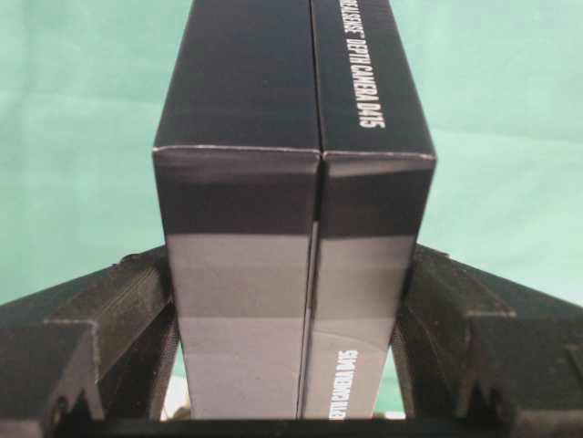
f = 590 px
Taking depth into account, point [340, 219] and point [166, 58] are thirty-six centimetres apart.
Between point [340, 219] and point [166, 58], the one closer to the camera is point [340, 219].
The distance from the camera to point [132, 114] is forty-four centimetres.
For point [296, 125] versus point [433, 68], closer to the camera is point [296, 125].
